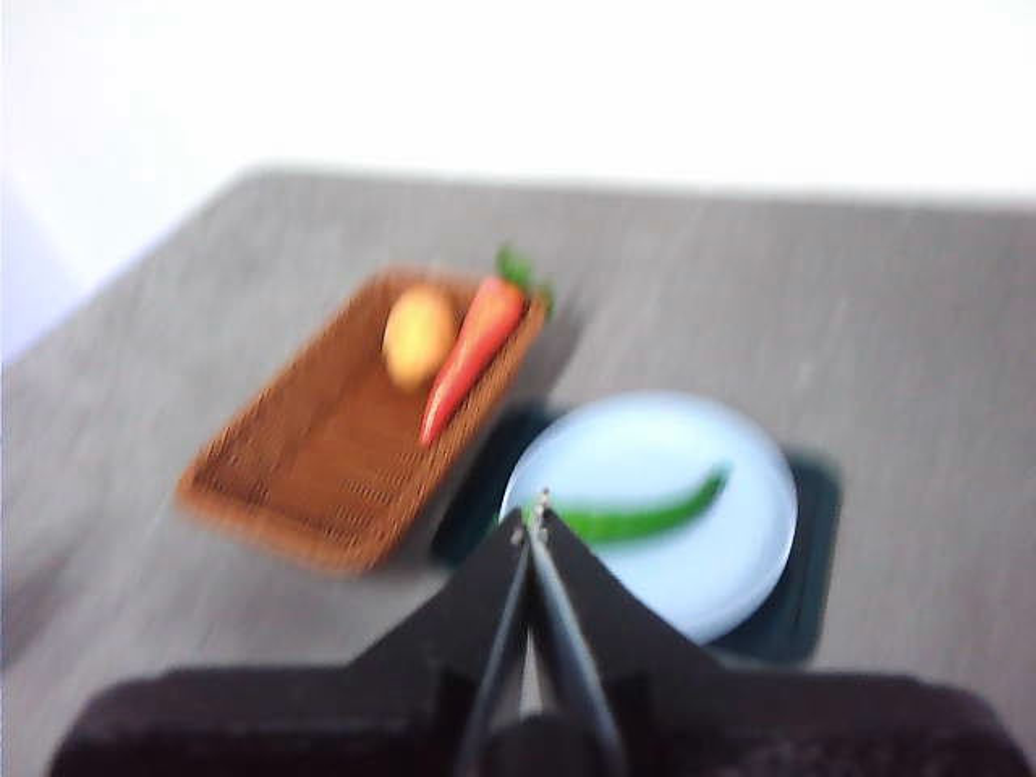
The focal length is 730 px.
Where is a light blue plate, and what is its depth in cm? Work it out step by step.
Position in the image: (627, 449)
Edge pixels: (557, 423), (780, 569)
Span in pixels = sqrt((780 - 557)^2 + (569 - 423)^2) = 267 px
Actual span ≈ 19.5 cm
Distance = focal length * actual span / span in pixels = 730 * 19.5 / 267 = 53.3 cm
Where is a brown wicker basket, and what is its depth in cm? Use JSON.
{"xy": [318, 473], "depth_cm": 59.9}
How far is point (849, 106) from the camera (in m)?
0.696
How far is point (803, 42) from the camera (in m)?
0.670
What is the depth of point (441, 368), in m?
0.618
